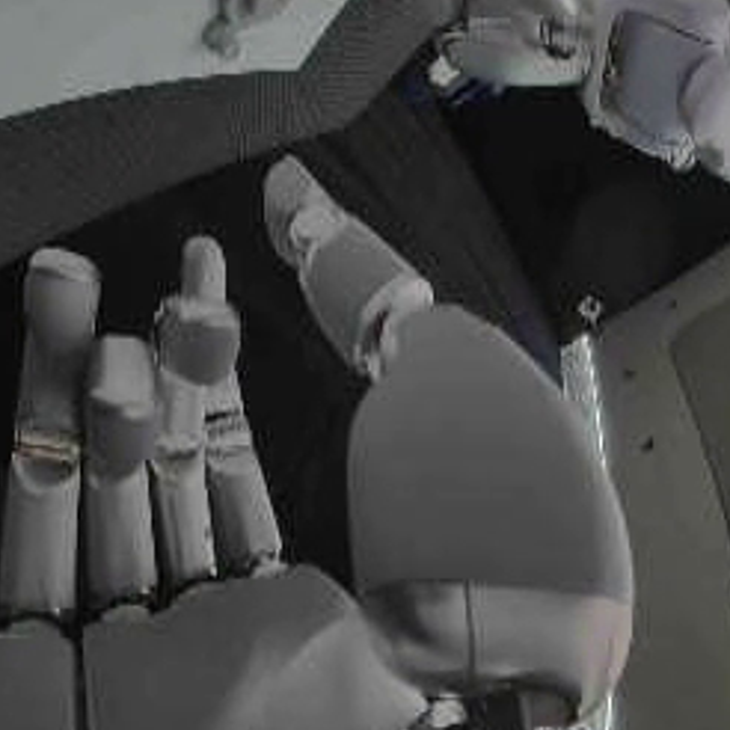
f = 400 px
[request] Estimate how far the spot at pixel column 7, row 1 lies from the spot at pixel column 615, row 366 in the physical scene. No need to be exact. Reply in plain English.
[reply] Measured point to point, the spot at pixel column 615, row 366 and the spot at pixel column 7, row 1 are 312 cm apart.
[request] need distance the spot at pixel column 102, row 7 to the spot at pixel column 209, row 155
No need to be exact. Reply in plain English.
[reply] The spot at pixel column 209, row 155 lies at a distance from the spot at pixel column 102, row 7 of about 24 cm.
[request] Checking: how far is the spot at pixel column 336, row 96 from my camera right now? No need to be exact. Reply in plain English.
[reply] The z-distance from the camera to the spot at pixel column 336, row 96 is 51 cm.
[request] Let me know the depth of the spot at pixel column 209, row 155. No need to be exact. Reply in plain English.
[reply] Relative to the camera, the spot at pixel column 209, row 155 sits at a depth of 36 cm.
[request] Could you estimate how far the spot at pixel column 630, row 253 is from the camera? No need to be exact. Reply in plain English.
[reply] The camera is separated from the spot at pixel column 630, row 253 by 260 cm.
[request] Give me the range from the camera to the spot at pixel column 102, row 7. No need to be exact. Reply in plain English.
[reply] From the lens, the spot at pixel column 102, row 7 is about 12 cm away.
